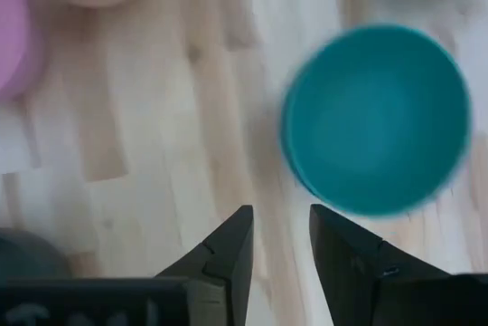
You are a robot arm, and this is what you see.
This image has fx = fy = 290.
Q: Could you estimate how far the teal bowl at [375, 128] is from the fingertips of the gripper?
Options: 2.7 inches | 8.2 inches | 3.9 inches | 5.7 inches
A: 8.2 inches
